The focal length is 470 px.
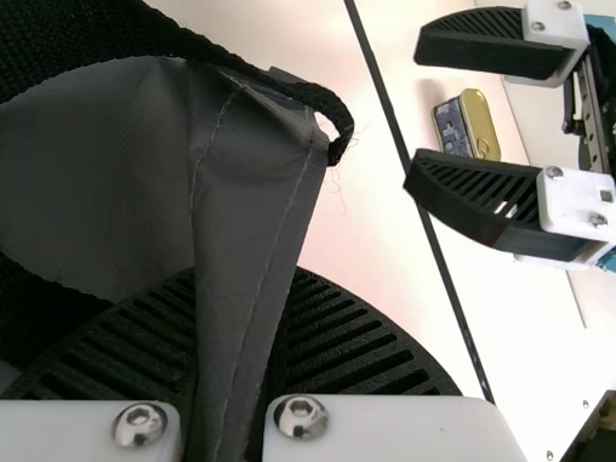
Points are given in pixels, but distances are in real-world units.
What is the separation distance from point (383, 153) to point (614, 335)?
48.0 cm

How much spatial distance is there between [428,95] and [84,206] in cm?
49.2

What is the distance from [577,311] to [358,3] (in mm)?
571

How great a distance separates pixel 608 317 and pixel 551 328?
0.102 metres

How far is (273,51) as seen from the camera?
0.474 m

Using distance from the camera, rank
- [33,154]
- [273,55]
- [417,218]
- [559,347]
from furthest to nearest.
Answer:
1. [559,347]
2. [417,218]
3. [273,55]
4. [33,154]

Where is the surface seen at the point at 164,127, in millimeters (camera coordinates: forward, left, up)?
(299, 92, 66)

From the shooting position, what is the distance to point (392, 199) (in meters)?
0.540

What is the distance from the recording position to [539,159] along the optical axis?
29.70 inches

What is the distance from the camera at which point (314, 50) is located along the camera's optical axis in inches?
20.11

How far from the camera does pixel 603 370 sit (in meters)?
0.749

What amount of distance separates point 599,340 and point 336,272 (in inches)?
20.38

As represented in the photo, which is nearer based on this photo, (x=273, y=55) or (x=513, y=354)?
(x=273, y=55)

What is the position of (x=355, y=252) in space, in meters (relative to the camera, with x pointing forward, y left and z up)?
(0.489, -0.048, -0.022)

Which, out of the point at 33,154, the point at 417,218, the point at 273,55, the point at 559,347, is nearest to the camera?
the point at 33,154

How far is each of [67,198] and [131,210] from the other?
3.7 centimetres

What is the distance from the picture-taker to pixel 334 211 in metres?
0.481

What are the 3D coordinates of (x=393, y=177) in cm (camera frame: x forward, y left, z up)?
(55.0, -9.7, 6.1)

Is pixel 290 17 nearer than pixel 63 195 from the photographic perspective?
No

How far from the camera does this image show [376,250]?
0.508m

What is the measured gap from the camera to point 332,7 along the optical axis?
546 mm

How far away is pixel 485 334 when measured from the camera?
59.8cm

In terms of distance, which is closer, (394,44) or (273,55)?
(273,55)
